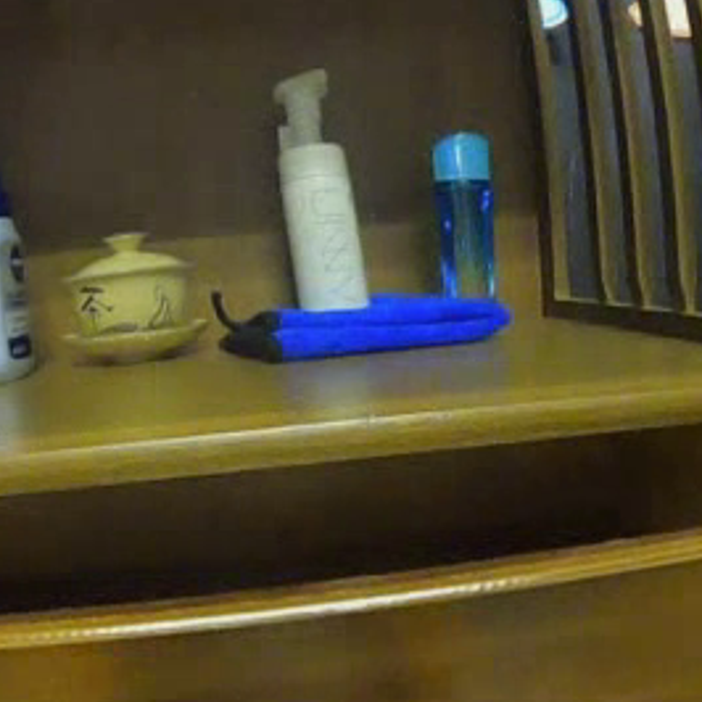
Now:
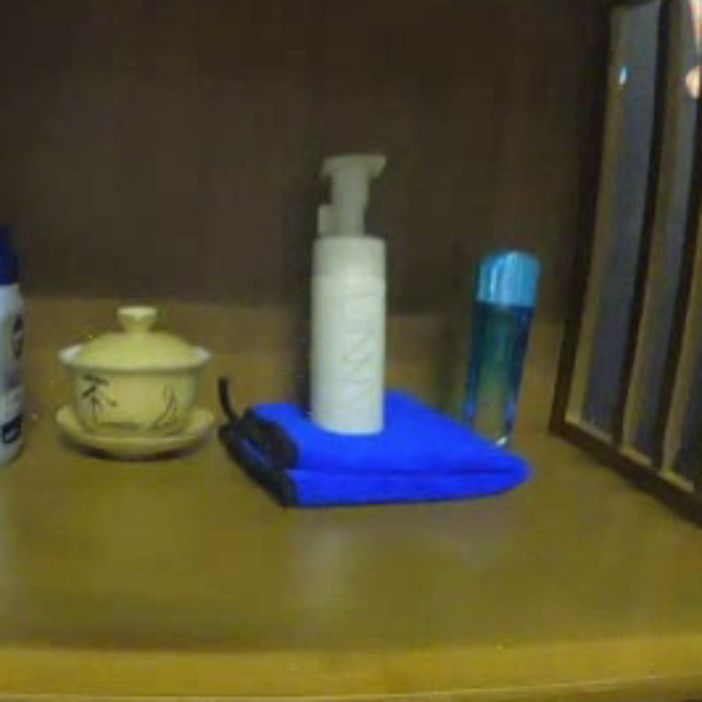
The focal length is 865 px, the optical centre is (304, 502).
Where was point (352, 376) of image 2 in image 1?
[332, 264]
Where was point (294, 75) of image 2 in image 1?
[239, 29]
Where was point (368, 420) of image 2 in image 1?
[353, 301]
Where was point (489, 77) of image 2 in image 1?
[416, 7]
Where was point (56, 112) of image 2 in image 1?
[33, 89]
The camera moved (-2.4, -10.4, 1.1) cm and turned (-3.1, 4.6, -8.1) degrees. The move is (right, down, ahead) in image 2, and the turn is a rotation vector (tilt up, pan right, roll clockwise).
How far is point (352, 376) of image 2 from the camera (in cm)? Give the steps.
In image 1: (332, 264)
Lens distortion: too large to triangulate
Estimated depth ≈ 47.5 cm
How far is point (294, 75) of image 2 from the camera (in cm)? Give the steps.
In image 1: (239, 29)
Lens distortion: too large to triangulate
Estimated depth ≈ 48.7 cm
